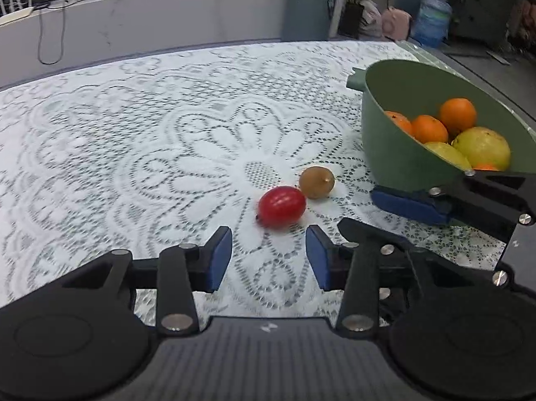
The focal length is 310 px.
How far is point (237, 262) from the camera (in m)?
0.202
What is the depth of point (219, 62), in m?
0.426
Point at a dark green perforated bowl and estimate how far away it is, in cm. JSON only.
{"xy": [412, 89], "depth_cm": 32.2}
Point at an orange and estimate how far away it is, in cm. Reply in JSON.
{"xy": [458, 114], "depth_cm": 28.6}
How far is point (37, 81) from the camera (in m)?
0.352
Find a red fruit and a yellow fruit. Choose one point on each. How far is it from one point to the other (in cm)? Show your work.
Red fruit: pixel (282, 207), depth ≈ 21.3 cm
Yellow fruit: pixel (479, 143), depth ≈ 25.2 cm
Difference across the image ≈ 20.4 cm
Depth difference = 25.2 - 21.3 = 3.9 cm
Straight-line distance = √(difference across the image² + depth difference²) = √(20.4² + 3.9²) = 20.8 cm
